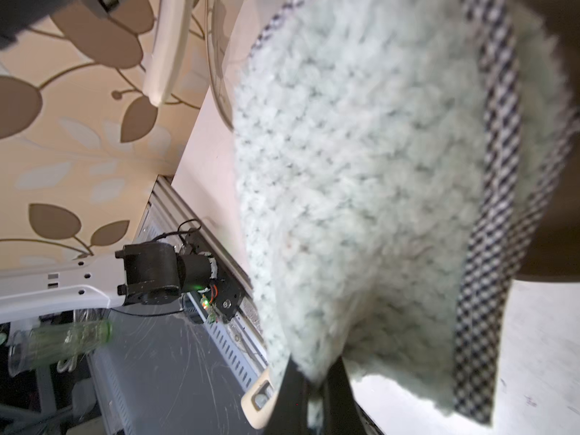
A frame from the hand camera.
distance from the cloth at pixel (356, 188) to point (508, 337)? 0.264 m
What's the z-distance of the cloth at pixel (356, 188) from the camera? 0.069 m
How much distance lies between point (519, 356) and point (291, 360), point to point? 0.261 m
